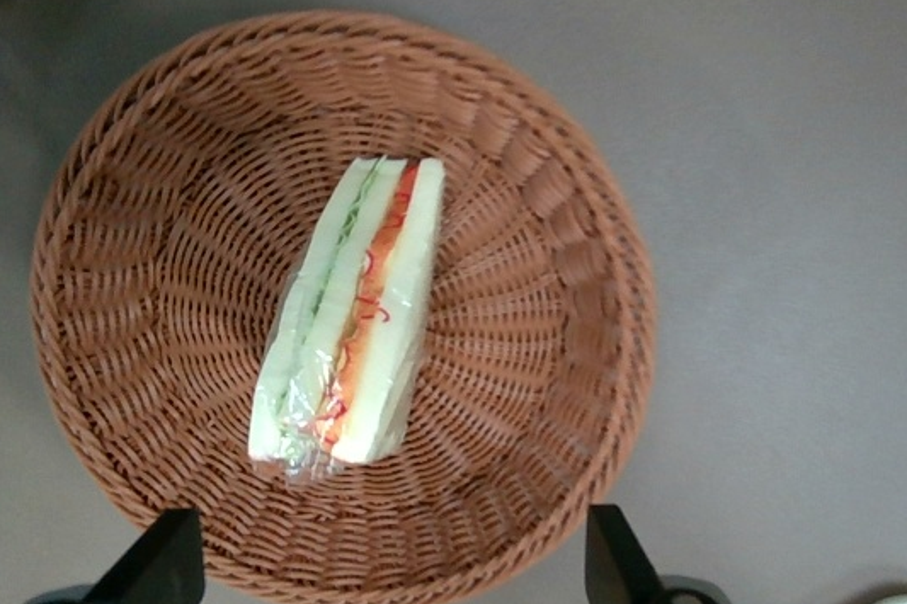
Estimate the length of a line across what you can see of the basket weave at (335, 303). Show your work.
Actual size ≈ 28.7 cm
Edge pixels: (84, 132), (606, 488)
Size in the image = √((606 − 84)² + (488 − 132)²) = 632 px
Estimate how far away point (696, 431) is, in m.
0.374
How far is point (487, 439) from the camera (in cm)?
36.6
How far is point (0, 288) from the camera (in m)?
0.370
